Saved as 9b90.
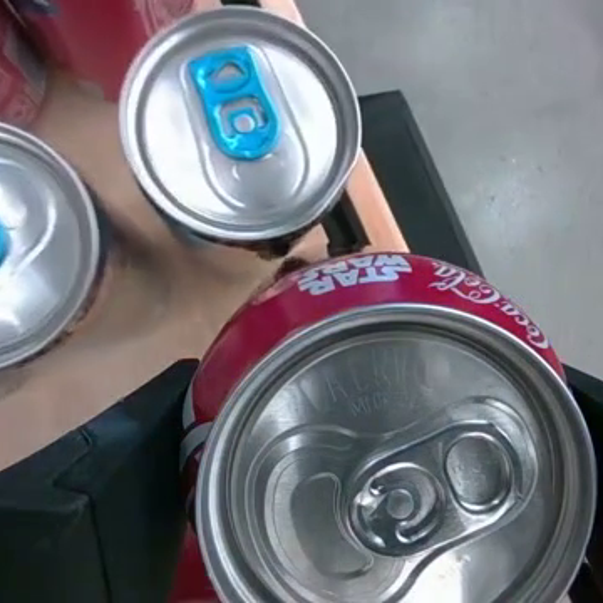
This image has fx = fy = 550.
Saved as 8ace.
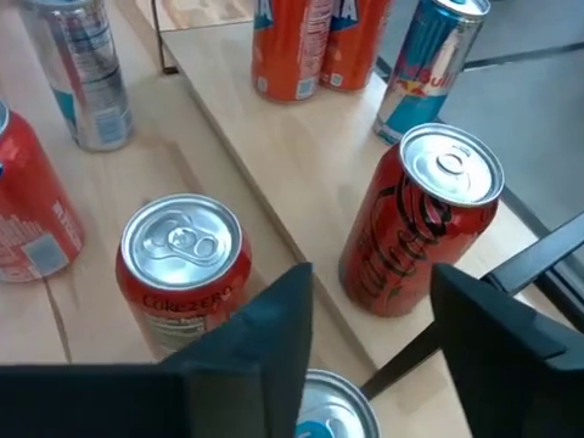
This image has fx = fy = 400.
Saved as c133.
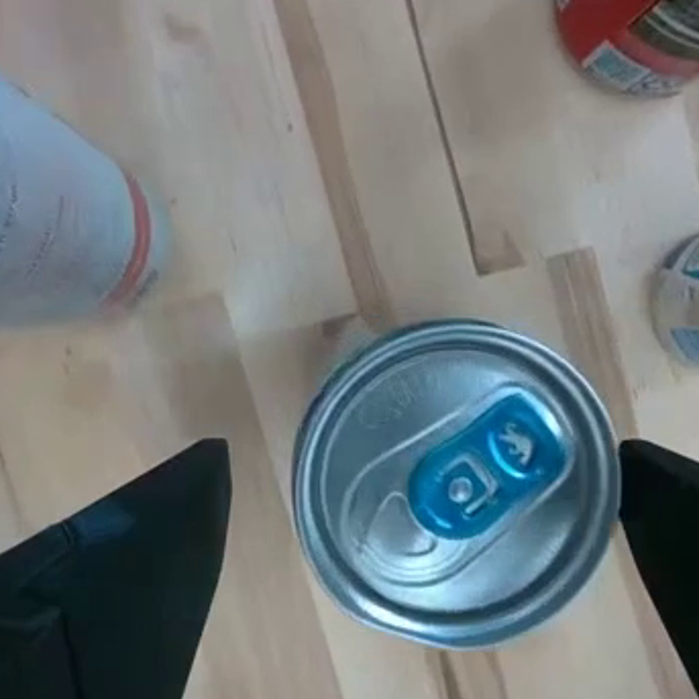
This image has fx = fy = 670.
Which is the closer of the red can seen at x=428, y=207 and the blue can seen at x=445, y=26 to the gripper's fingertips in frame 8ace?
red can
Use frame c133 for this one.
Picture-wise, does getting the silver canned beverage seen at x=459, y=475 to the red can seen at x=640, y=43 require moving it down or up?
up
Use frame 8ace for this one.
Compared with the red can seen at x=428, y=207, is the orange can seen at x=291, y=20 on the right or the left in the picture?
left
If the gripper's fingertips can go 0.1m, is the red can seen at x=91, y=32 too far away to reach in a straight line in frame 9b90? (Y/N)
Y
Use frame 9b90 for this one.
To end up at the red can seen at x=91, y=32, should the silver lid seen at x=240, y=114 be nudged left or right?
left
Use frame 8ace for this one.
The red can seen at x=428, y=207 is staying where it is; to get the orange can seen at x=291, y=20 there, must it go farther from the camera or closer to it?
closer
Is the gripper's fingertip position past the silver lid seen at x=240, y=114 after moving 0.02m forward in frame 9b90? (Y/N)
N
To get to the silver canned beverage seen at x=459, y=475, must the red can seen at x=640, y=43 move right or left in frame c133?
left
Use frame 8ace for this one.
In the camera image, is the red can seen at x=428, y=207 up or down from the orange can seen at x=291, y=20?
down
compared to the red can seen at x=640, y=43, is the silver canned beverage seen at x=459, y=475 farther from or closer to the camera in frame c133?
closer
